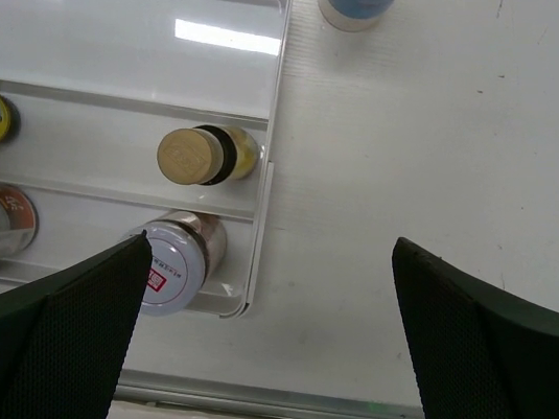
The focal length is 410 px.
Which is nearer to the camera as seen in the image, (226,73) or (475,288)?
(475,288)

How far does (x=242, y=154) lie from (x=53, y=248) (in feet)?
0.70

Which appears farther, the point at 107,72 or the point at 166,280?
the point at 107,72

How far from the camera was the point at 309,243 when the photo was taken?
0.37 m

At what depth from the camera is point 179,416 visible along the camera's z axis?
0.39 meters

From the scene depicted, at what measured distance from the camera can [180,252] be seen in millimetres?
265

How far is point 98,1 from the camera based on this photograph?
13.16 inches

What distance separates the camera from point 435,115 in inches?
13.62

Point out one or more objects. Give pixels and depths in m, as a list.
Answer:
- metal rail [298,403]: 0.397 m

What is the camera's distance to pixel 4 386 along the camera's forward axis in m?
0.07

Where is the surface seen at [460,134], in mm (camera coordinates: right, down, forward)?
(156, -65, 348)

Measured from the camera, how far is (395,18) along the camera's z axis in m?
0.33

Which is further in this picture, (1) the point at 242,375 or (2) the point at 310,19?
(1) the point at 242,375

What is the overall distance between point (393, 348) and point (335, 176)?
17.1 centimetres

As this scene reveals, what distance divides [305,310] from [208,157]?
0.22m

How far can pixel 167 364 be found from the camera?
1.285ft

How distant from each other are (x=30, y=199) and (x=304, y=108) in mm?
254

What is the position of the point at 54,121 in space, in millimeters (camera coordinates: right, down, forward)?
(-193, -76, 351)
